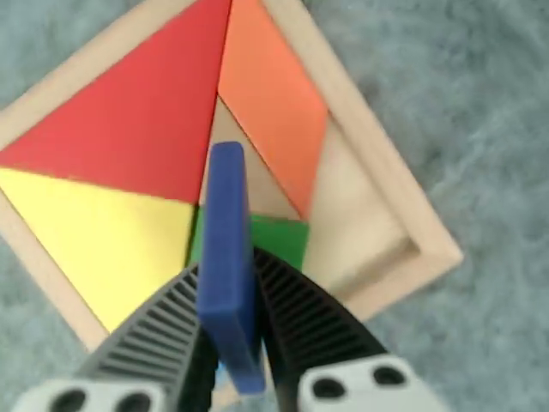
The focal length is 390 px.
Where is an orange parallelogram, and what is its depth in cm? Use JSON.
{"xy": [274, 95], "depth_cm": 11.1}
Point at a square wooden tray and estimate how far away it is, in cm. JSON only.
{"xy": [377, 154], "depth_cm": 11.4}
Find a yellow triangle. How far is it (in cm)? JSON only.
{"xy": [104, 233], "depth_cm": 12.3}
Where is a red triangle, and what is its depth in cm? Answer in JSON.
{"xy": [129, 120], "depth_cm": 11.5}
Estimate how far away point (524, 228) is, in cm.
12.5
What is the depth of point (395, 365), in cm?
7.5
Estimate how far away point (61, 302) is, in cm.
12.8
